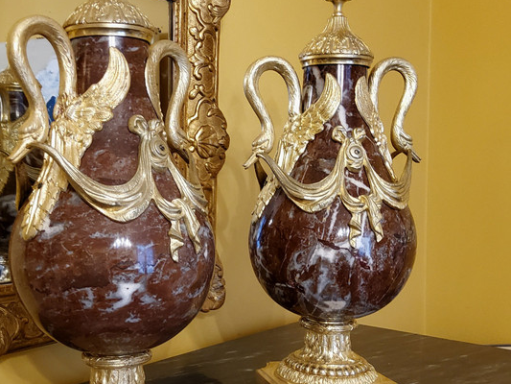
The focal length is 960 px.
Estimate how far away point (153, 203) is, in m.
0.93
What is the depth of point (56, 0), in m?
1.16
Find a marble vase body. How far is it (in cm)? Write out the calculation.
Position in the image: (107, 253)
Edge pixels: (110, 354), (113, 37)
Size in the image = √((113 - 110)² + (354 - 37)²) = 317 px
Actual size ≈ 30.2 cm
Depth = focal length × actual size / size in the image = 960 × 30.2 / 317 = 91.5 cm
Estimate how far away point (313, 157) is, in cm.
109.5
